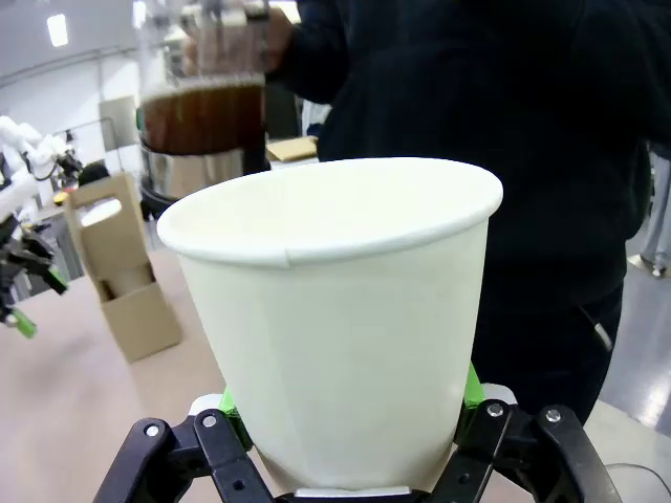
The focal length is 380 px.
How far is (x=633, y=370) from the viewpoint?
1.305 meters

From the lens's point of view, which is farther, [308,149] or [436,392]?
[308,149]

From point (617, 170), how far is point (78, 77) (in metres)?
6.500

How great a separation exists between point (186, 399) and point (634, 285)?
8.469ft

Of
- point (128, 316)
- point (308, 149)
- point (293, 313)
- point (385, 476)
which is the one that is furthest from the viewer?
point (308, 149)

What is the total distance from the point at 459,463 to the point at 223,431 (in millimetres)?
59

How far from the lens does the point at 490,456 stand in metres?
0.077

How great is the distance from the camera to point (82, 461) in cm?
28.4

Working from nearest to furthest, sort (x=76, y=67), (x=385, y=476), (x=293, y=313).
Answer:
(x=293, y=313), (x=385, y=476), (x=76, y=67)

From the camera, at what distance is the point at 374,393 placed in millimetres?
72

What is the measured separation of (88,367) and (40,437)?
0.446 feet

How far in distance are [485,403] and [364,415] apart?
0.141 feet

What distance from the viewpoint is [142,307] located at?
430 mm

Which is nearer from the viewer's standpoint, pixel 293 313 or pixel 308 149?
pixel 293 313

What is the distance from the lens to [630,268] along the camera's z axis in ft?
6.872

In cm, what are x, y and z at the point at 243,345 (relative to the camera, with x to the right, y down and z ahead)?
(-1.8, 1.6, 7.1)

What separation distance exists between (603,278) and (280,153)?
5.277 ft

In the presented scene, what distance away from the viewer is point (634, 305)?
1724mm

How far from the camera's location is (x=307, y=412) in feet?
0.246

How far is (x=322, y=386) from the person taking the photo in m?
0.071

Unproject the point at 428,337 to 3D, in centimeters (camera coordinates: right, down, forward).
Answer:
(1.8, 1.5, 7.0)

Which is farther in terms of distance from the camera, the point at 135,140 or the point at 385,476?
the point at 135,140

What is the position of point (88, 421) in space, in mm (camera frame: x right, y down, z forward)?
(-276, 180, 337)
